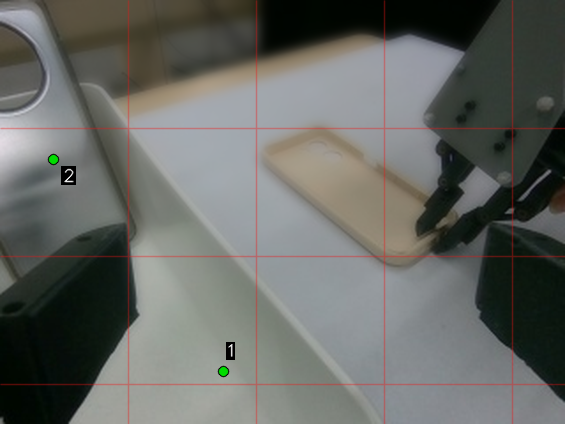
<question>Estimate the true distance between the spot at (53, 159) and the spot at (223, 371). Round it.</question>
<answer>17 centimeters</answer>
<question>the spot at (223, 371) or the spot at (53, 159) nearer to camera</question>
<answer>the spot at (223, 371)</answer>
